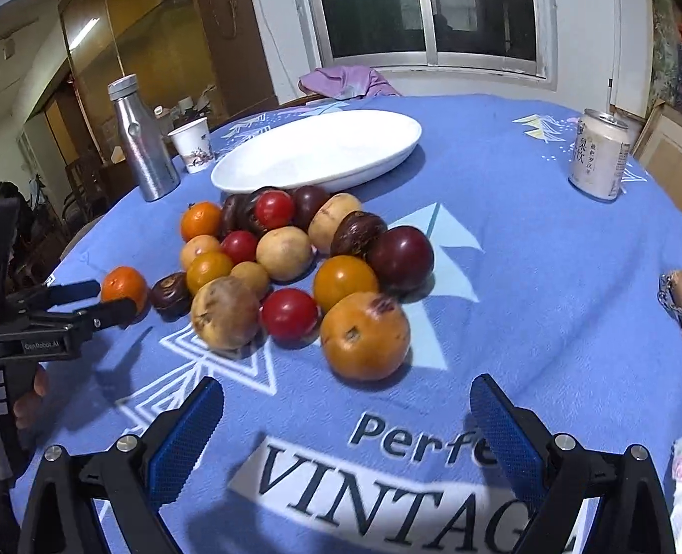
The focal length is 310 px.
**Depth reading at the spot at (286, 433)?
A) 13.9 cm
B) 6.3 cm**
A)

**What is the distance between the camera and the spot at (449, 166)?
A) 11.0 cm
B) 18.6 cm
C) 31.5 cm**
C)

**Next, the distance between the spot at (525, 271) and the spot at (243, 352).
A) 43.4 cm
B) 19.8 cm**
B)

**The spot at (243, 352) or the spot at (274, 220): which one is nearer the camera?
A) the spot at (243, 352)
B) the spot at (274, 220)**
A)

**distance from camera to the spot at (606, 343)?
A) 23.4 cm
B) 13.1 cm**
B)

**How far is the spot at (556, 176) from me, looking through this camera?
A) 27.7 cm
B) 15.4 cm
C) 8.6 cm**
A)

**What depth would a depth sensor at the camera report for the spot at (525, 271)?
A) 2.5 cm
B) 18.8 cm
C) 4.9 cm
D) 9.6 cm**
B)

